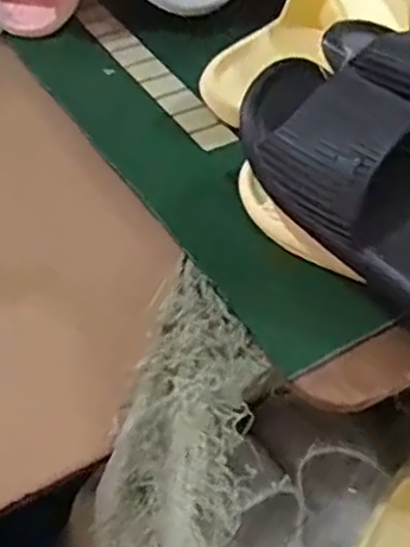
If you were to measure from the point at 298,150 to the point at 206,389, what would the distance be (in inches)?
7.54

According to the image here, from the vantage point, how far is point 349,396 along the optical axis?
54.7cm

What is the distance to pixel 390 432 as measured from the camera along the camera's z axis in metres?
0.678

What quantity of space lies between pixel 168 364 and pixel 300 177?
17.3 centimetres

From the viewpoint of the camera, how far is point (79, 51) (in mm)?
819

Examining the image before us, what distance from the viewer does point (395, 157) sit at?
0.541m

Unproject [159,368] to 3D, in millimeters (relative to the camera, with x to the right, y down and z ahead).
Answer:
(-32, 67, 533)

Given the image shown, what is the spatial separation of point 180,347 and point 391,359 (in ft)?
0.523

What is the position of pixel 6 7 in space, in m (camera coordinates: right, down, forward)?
(-0.217, -0.290, 0.828)

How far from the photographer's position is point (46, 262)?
2.160 ft

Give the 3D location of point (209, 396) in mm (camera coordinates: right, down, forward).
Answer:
(3, 86, 525)

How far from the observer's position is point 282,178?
0.579 m

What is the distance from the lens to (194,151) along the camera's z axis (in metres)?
0.727

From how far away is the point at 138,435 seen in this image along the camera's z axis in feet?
1.687

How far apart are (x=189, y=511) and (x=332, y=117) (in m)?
0.294

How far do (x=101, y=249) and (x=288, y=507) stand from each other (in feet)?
0.916

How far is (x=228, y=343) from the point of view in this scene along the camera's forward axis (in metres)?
0.576

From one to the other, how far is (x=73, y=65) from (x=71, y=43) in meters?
0.031
